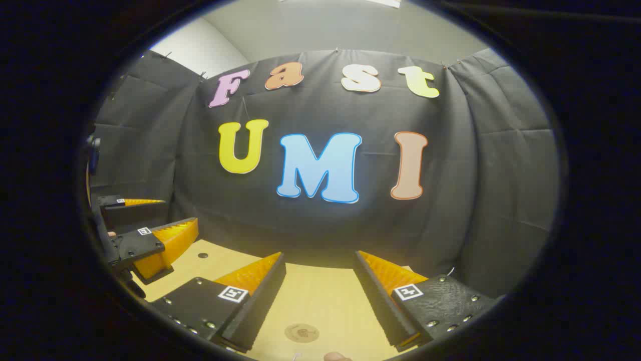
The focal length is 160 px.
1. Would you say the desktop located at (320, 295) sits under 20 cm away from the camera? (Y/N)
N.
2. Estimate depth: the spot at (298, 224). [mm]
655 mm.
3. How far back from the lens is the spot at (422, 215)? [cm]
56.8 cm.
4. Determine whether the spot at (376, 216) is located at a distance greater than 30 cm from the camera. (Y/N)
Y.
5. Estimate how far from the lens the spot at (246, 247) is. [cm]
75.4 cm.
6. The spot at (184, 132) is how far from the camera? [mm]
734 mm.
